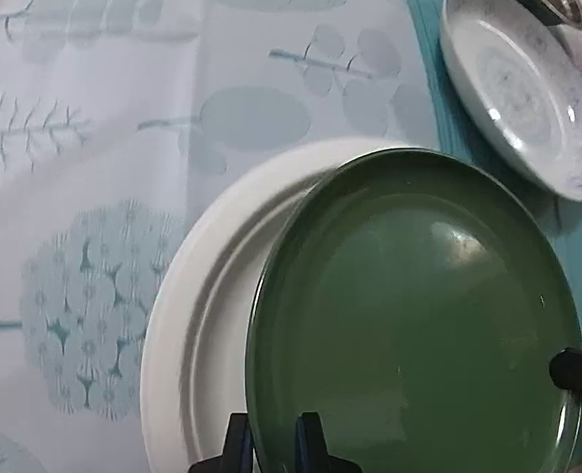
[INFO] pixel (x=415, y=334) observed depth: 15.3 cm
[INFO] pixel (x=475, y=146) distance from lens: 24.9 cm
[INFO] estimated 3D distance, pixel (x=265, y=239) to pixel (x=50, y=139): 10.4 cm
